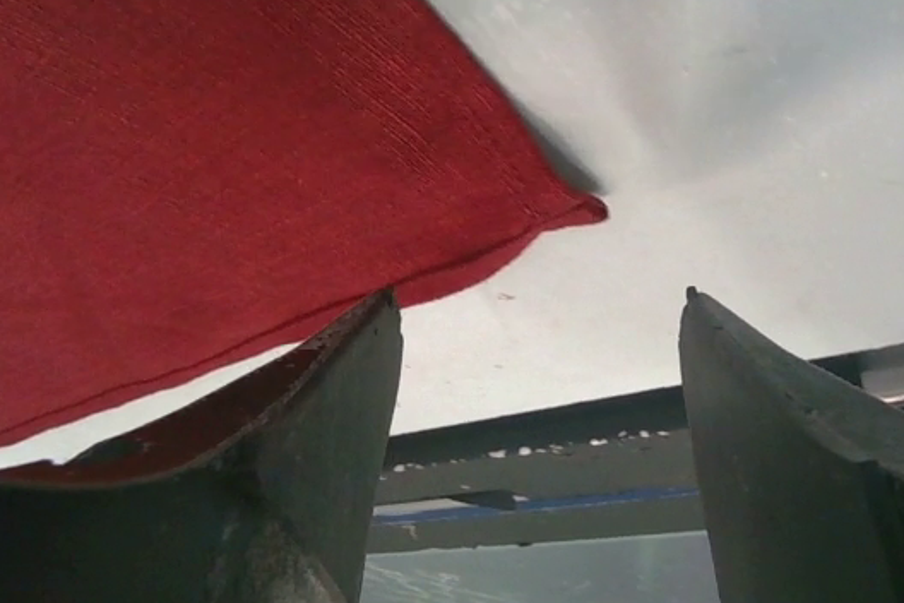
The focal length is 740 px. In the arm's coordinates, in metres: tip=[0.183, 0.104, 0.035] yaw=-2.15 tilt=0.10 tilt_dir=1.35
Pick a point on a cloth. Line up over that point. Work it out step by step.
Cloth: at (170, 136)
Where the gripper would land: (550, 204)
Gap right in the image ≈ -0.082 m
Gap up in the image ≈ 0.014 m
Image right, in the arm's axes = (cos(yaw), sin(yaw)) = (cos(-2.15), sin(-2.15)) = (-0.547, -0.837)
Image up, in the arm's axes = (-sin(yaw), cos(yaw)) = (0.837, -0.547)
Move = gap right × image right + gap up × image up = -0.082 × (-0.547, -0.837) + 0.014 × (0.837, -0.547) = (0.057, 0.061) m
Target = tip + move = (0.183, 0.104) + (0.057, 0.061) = (0.240, 0.165) m
Distance to move = √(0.057² + 0.061²) = 0.083 m
Already lined up (within 0.02 m)? 0.083 ≥ 0.02, so no
